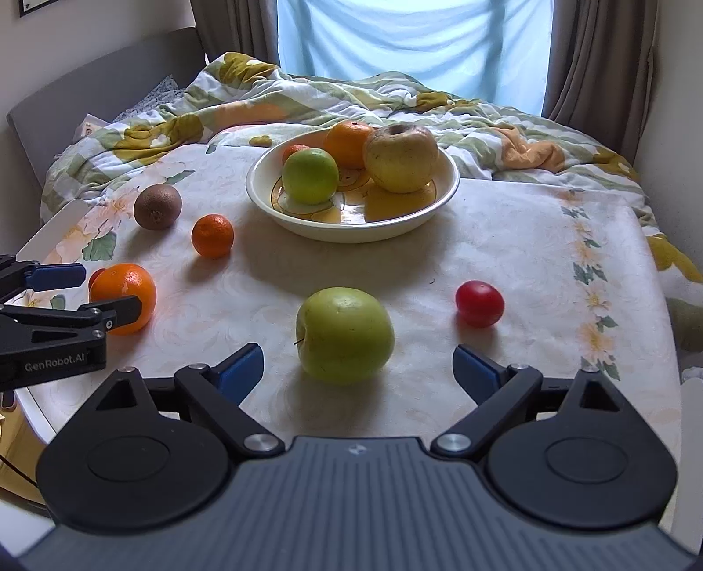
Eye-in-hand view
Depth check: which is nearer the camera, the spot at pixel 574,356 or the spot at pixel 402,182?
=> The spot at pixel 574,356 is nearer.
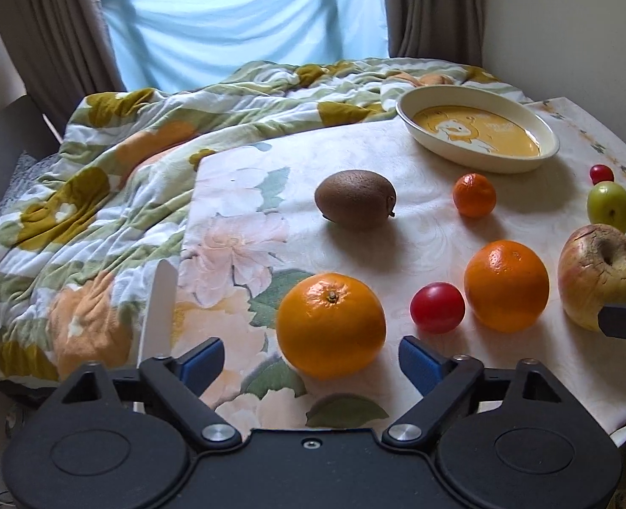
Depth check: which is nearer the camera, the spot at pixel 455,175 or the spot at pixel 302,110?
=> The spot at pixel 455,175 is nearer.
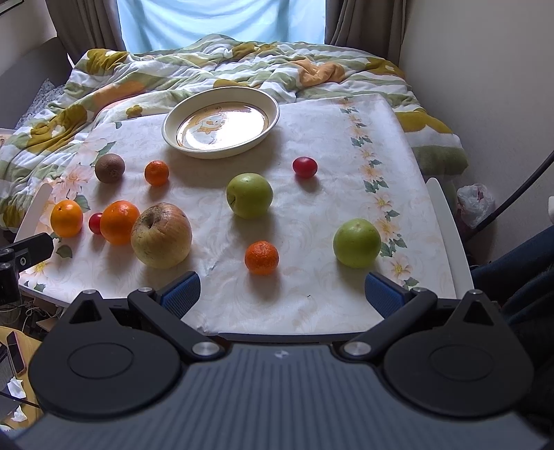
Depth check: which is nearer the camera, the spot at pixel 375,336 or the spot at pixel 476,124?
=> The spot at pixel 375,336 is nearer.
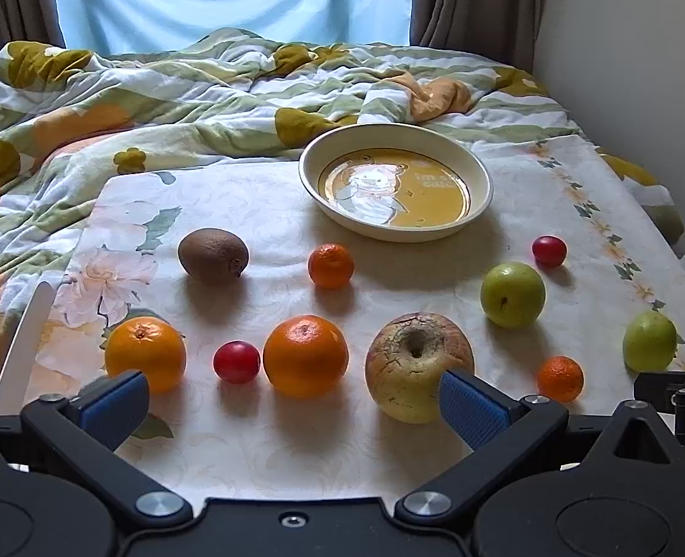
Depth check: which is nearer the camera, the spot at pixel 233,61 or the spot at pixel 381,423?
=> The spot at pixel 381,423 is nearer.
